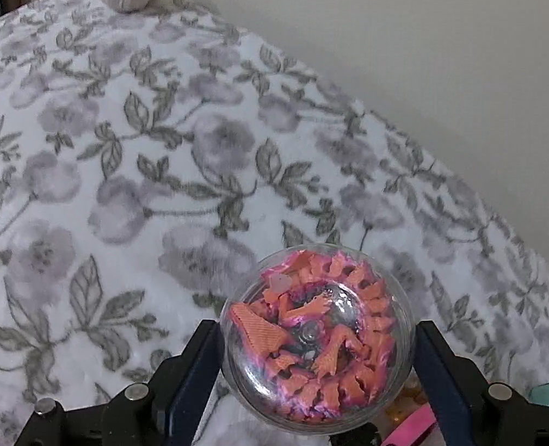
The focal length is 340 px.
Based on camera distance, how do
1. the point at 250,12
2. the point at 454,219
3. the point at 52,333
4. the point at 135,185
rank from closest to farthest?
the point at 52,333 < the point at 135,185 < the point at 454,219 < the point at 250,12

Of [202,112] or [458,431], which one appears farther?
[202,112]

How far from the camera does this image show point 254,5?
441mm

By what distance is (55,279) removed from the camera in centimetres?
20.3

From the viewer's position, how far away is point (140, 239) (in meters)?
0.240

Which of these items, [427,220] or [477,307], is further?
[427,220]

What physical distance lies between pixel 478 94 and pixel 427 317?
28.7 cm

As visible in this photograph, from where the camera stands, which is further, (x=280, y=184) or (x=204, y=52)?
(x=204, y=52)

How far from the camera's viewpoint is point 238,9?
18.06 inches

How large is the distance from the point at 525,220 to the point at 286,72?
400mm

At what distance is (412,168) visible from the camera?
373 mm

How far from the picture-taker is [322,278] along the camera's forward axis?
11.5 centimetres

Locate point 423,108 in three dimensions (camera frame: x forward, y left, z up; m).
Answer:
(0.398, -0.194, 0.156)

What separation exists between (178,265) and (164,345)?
0.060 m

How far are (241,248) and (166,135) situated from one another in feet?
0.440

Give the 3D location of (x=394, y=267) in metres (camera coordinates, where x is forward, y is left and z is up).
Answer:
(0.287, -0.108, -0.040)

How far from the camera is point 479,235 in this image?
0.347 metres

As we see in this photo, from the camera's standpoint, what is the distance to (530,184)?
360 mm

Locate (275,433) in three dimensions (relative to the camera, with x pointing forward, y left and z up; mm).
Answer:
(191, 3, -139)

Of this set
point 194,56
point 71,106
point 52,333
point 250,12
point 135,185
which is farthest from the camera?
point 250,12

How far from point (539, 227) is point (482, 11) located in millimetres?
318

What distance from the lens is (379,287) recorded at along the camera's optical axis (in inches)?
4.30

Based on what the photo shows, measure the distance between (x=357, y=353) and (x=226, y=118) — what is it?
28.6 cm
